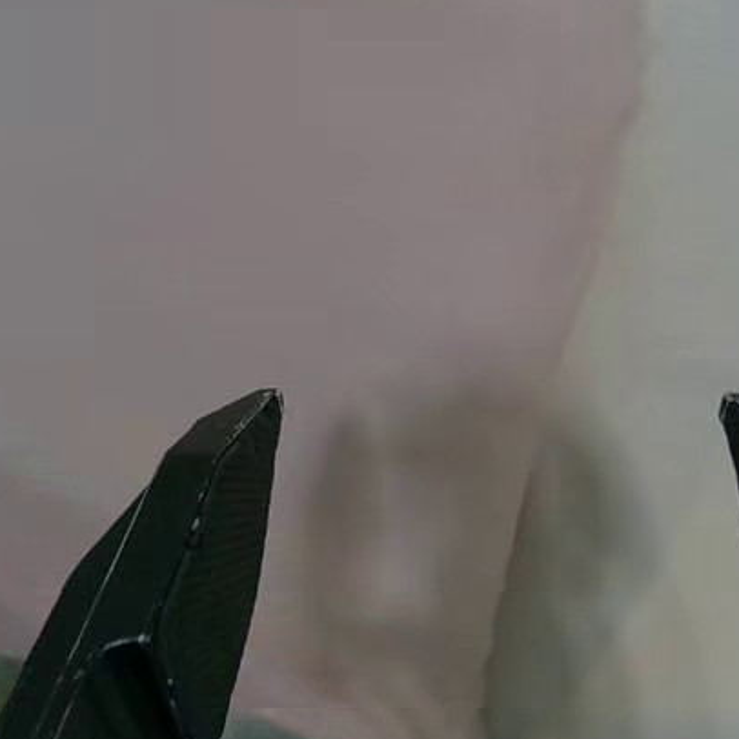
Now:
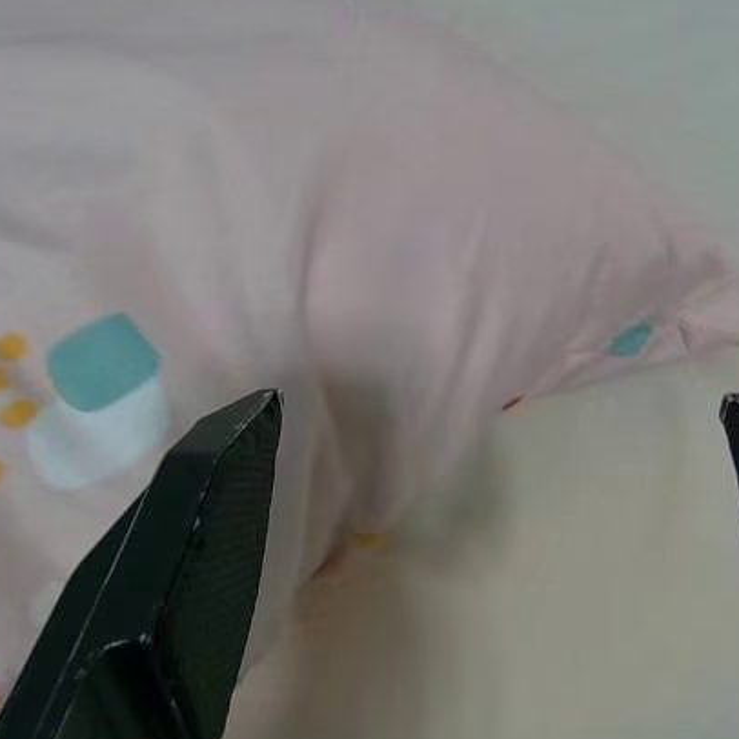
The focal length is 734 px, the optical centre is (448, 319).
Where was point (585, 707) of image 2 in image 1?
out of view
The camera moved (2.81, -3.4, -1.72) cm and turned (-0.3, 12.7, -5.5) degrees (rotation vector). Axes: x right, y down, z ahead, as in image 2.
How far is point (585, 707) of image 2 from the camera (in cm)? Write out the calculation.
In image 1: out of view, so can't triangulate
Depth: about 27.4 cm
